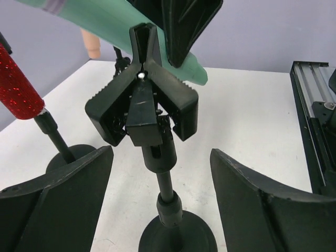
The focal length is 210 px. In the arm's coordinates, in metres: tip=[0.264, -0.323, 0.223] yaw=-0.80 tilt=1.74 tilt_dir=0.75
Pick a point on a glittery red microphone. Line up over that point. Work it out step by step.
Glittery red microphone: pixel (18, 89)
Spot straight below the gripper: (159, 152)
Error right in the image ≈ -0.170 m
Error up in the image ≈ 0.106 m
Image right, in the arm's axes = (cos(yaw), sin(yaw)) = (cos(-0.80), sin(-0.80)) = (0.697, -0.717)
Image up, in the arm's axes = (-sin(yaw), cos(yaw)) = (0.717, 0.697)
Move = error right × image right + error up × image up = -0.170 × (0.697, -0.717) + 0.106 × (0.717, 0.697) = (-0.042, 0.196) m
New position = tip + move = (0.264, -0.323) + (-0.042, 0.196) = (0.222, -0.127) m
Distance to move = √((-0.042)² + 0.196²) = 0.200 m
Lined up before the move (within 0.02 m)? 0.200 ≥ 0.02, so no
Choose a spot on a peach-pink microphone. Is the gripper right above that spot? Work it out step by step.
Peach-pink microphone: pixel (90, 44)
Spot straight below the gripper: (159, 152)
Error right in the image ≈ -0.157 m
Error up in the image ≈ 0.321 m
Image right, in the arm's axes = (cos(yaw), sin(yaw)) = (cos(-0.80), sin(-0.80)) = (0.697, -0.717)
Image up, in the arm's axes = (-sin(yaw), cos(yaw)) = (0.717, 0.697)
Move = error right × image right + error up × image up = -0.157 × (0.697, -0.717) + 0.321 × (0.717, 0.697) = (0.121, 0.336) m
New position = tip + move = (0.264, -0.323) + (0.121, 0.336) = (0.385, 0.013) m
Distance to move = √(0.121² + 0.336²) = 0.357 m
Lined up (within 0.02 m)? 0.357 ≥ 0.02, so no
